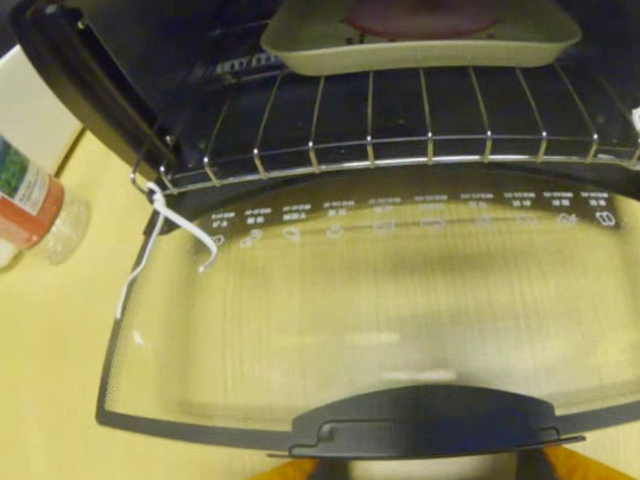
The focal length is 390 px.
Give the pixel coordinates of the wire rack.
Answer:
[422, 125]

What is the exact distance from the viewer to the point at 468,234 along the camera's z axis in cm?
18.3

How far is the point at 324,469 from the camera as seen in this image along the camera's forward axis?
11.8 centimetres

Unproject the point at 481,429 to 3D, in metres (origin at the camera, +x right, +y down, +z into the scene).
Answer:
(0.048, 0.067, 0.097)

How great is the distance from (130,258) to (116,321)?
0.155 feet

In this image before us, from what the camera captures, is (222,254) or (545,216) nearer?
(545,216)

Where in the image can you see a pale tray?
[325,49]

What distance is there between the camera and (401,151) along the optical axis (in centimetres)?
17.3

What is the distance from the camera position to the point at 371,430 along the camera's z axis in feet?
0.35

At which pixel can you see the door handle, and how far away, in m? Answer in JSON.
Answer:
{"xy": [426, 423], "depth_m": 0.102}

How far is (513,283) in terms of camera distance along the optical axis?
0.541 ft

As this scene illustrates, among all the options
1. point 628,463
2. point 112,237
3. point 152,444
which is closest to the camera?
point 628,463

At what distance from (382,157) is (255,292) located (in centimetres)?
10.0

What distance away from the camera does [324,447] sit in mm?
107

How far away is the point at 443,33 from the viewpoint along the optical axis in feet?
0.57

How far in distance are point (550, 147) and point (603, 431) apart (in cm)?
16.0

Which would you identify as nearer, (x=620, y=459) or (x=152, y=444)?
(x=620, y=459)

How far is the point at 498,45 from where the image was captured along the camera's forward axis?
150mm

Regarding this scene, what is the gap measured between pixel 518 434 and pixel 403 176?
16.2 cm

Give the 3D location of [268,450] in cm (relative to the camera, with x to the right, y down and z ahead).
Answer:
(-3.1, 11.0, 15.4)
